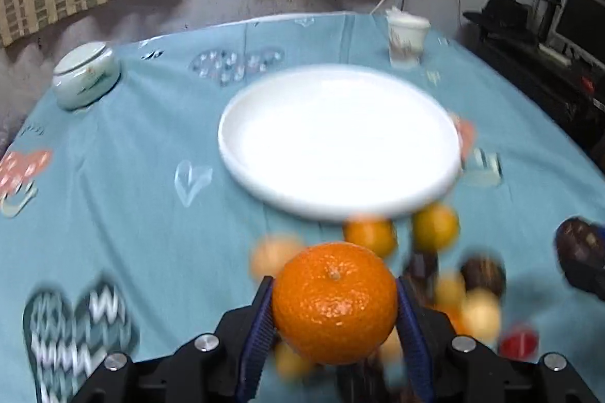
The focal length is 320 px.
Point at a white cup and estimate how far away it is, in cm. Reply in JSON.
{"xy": [406, 37], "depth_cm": 44.9}
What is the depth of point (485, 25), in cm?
101.4
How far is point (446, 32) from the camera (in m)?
1.230
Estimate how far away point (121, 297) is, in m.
0.212
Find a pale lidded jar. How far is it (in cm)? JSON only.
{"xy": [86, 73], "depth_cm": 37.2}
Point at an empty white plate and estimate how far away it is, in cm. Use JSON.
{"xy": [339, 138], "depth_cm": 35.2}
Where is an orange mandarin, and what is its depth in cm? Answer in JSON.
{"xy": [334, 308], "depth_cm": 9.4}
